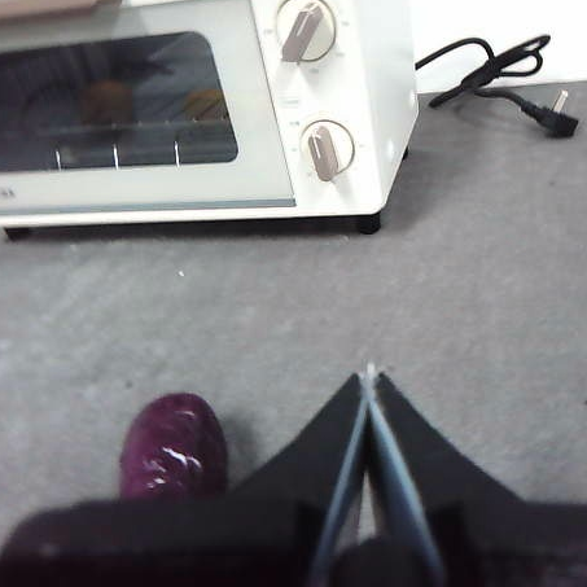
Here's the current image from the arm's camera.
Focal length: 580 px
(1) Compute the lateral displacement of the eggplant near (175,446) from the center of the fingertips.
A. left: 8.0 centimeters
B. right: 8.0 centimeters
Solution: A.
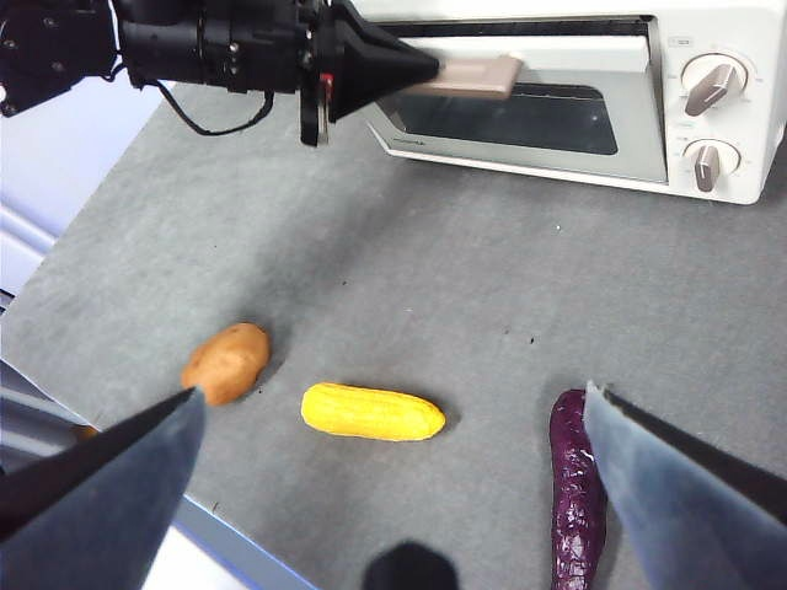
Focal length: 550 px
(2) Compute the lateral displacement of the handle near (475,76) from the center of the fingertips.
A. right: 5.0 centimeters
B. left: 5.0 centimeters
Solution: A.
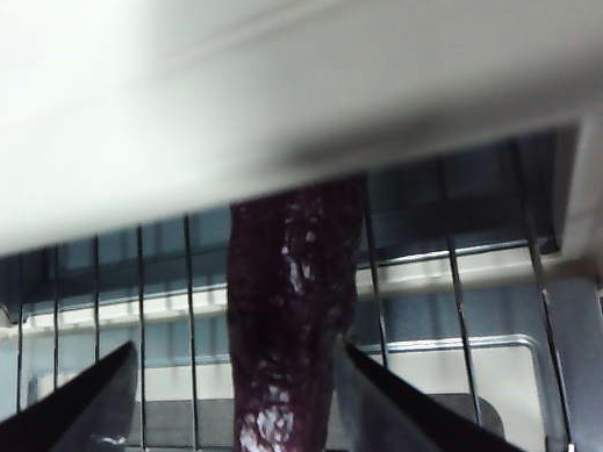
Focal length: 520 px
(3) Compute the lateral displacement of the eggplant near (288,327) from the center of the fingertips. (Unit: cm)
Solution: right: 1.3 centimeters
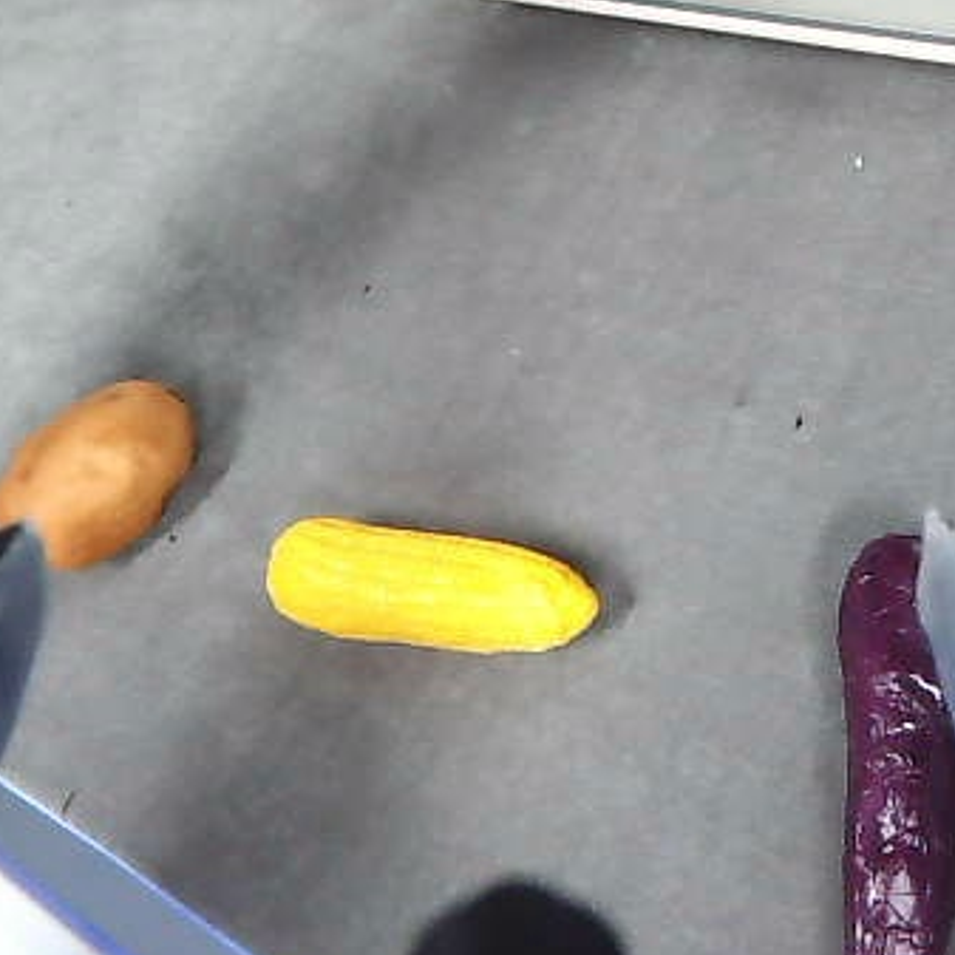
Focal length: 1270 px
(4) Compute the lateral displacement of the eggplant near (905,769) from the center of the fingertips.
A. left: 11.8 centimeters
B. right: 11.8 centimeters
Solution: B.
